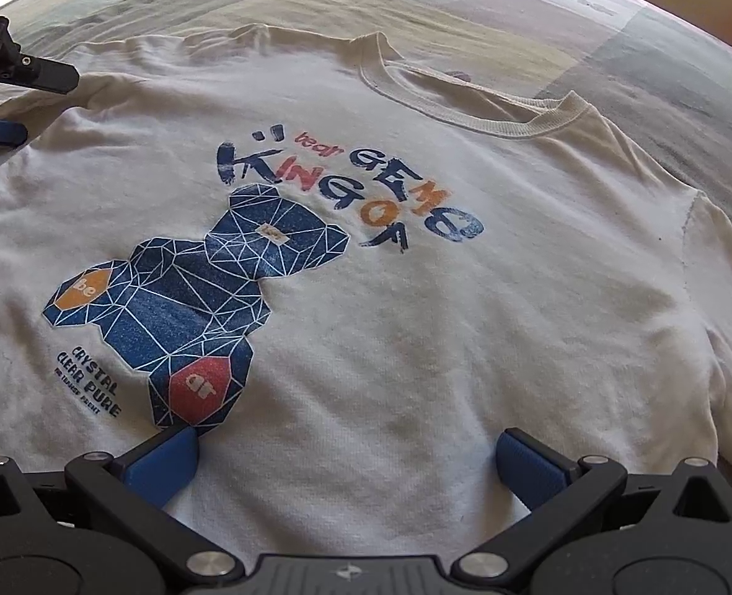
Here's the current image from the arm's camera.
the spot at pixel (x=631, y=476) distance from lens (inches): 3.2
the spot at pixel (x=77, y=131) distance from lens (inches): 9.9
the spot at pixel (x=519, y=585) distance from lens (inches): 2.1
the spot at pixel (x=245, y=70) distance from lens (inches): 12.2
